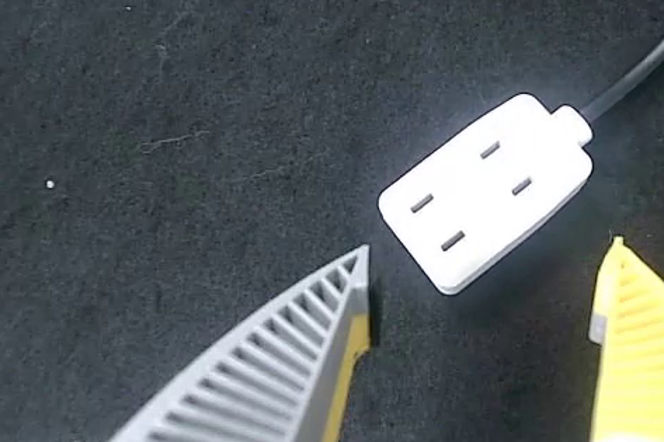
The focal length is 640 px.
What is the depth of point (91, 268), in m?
0.18
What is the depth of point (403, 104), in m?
0.18
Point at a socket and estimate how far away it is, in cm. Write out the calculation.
Position in the image: (486, 191)
Edge pixels: (409, 251), (582, 116)
Size in the image = sqrt((582 - 409)^2 + (251 - 116)^2) = 219 px
True size ≈ 5.5 cm
Depth = focal length * true size / size in the image = 640 * 5.5 / 219 = 16.1 cm
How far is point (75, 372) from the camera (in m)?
0.17
